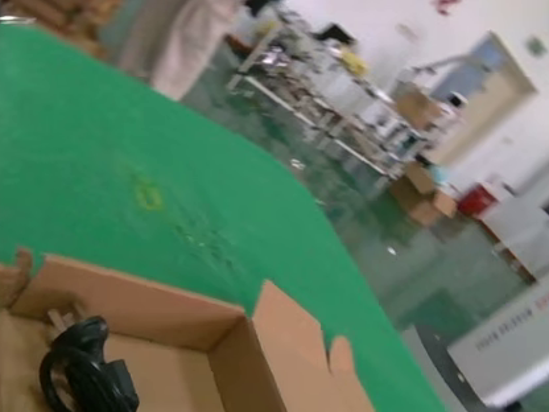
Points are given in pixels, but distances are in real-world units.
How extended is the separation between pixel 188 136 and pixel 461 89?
5808mm

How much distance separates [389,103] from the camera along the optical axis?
17.073ft

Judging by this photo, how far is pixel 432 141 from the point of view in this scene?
221.93 inches

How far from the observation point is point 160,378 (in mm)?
374

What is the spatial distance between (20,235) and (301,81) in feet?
15.522

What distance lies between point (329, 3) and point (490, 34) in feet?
6.188

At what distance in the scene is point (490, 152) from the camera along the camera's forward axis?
6.626 m

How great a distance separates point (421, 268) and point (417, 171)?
1643 mm

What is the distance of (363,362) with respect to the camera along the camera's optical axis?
62.3 cm

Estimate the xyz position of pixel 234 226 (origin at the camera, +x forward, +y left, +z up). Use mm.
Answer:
(649, 51, -26)

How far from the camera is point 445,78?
5.866m

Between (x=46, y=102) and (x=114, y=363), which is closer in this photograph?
(x=114, y=363)

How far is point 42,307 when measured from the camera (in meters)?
0.323

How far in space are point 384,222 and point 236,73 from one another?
1.894m

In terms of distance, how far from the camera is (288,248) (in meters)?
0.714

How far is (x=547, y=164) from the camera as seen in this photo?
22.624ft

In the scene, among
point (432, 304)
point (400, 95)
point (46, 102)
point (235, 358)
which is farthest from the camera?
point (400, 95)

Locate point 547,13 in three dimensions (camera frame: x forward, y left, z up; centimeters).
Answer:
(571.6, -287.1, 202.7)

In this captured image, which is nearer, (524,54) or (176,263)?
(176,263)

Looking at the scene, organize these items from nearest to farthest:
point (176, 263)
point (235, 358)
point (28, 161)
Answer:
point (235, 358)
point (28, 161)
point (176, 263)

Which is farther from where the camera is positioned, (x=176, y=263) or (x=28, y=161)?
(x=176, y=263)

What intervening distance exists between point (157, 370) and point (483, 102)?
646.4cm

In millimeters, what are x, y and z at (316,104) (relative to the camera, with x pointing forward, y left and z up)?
(5081, -392, 971)
